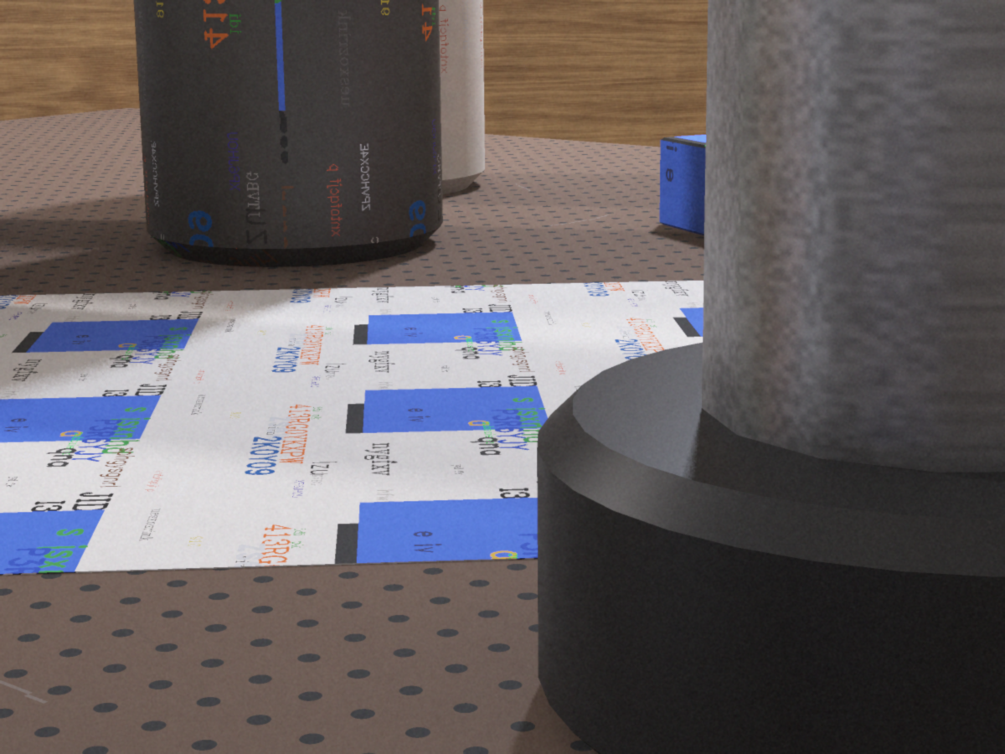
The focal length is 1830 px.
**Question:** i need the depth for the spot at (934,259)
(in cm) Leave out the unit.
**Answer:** 17.5

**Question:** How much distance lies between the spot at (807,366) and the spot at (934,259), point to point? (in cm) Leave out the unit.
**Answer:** 1.7

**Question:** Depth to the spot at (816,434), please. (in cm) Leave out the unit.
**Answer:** 18.4

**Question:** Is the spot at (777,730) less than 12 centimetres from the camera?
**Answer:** no

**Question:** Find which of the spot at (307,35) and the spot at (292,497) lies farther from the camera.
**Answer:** spot at (307,35)

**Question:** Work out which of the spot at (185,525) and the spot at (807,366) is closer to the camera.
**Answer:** spot at (807,366)

